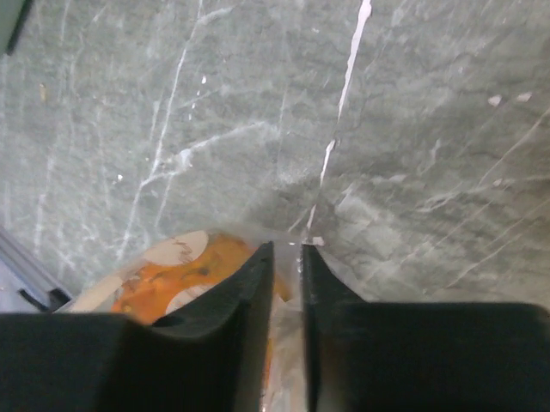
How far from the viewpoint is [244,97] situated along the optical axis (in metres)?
0.231

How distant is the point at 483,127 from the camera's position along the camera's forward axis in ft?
0.508

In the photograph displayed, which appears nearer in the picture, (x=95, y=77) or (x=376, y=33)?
(x=376, y=33)

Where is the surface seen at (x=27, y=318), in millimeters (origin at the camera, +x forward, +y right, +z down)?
(35, -22, 10)

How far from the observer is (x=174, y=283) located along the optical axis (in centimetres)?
20.6

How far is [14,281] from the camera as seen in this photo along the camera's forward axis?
609 millimetres

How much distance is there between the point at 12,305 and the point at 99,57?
1.748ft

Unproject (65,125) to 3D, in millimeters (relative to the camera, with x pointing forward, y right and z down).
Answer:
(376, -203, -78)

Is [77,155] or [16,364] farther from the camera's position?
[77,155]

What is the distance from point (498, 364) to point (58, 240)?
522mm

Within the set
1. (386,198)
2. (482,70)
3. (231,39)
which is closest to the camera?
(482,70)

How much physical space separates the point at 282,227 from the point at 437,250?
98mm

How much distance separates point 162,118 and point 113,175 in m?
0.098

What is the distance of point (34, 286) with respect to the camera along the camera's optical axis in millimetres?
553

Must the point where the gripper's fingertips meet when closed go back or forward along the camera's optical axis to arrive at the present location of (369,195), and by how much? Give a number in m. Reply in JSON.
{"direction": "forward", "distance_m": 0.049}

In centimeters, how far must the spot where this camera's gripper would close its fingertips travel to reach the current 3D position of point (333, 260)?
8.3

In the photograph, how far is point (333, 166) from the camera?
0.206 metres

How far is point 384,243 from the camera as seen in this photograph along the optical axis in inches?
7.90

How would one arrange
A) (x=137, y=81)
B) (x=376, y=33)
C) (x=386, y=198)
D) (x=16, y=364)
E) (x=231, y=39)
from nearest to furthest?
(x=16, y=364)
(x=376, y=33)
(x=386, y=198)
(x=231, y=39)
(x=137, y=81)

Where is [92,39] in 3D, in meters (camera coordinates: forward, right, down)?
(0.309, -0.146, -0.134)

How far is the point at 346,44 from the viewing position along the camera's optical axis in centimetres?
18.2

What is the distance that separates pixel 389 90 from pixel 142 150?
0.212 m

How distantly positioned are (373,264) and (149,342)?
182mm

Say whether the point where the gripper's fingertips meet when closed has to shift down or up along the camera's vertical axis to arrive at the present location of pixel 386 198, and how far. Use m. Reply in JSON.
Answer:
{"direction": "up", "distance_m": 0.022}

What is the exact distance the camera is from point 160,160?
301mm

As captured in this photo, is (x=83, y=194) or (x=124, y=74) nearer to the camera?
(x=124, y=74)

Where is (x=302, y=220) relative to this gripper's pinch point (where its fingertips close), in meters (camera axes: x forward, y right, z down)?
(0.081, 0.012, -0.009)
